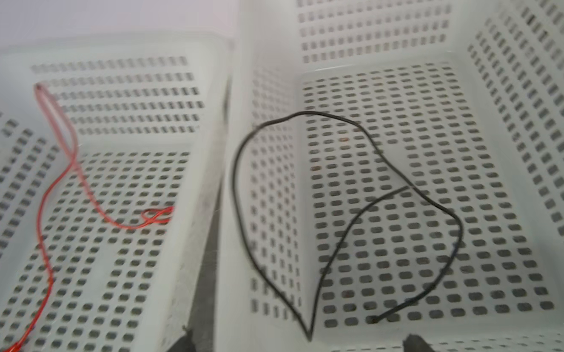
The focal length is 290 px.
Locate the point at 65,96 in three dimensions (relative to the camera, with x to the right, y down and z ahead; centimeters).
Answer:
(-22.2, -7.6, 31.2)

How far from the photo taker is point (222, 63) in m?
0.23

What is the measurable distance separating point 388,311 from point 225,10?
35.5 cm

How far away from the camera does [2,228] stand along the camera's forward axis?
11.32 inches

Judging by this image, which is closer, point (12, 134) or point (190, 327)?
point (190, 327)

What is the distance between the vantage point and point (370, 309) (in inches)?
8.41

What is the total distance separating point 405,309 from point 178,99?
0.27m

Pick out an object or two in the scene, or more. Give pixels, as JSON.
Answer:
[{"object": "looped black cable", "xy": [234, 182]}]

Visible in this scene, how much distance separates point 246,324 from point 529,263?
8.78 inches

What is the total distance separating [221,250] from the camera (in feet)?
0.49

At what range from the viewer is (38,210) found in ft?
1.03

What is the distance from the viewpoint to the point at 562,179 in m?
0.20

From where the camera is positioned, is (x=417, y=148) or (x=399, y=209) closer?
(x=399, y=209)

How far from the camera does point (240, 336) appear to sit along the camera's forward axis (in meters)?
0.13

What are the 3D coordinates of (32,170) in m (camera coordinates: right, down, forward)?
(-0.259, -0.005, 0.316)

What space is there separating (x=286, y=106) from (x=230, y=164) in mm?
136

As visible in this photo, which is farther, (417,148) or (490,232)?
(417,148)

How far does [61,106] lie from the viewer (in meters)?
0.32
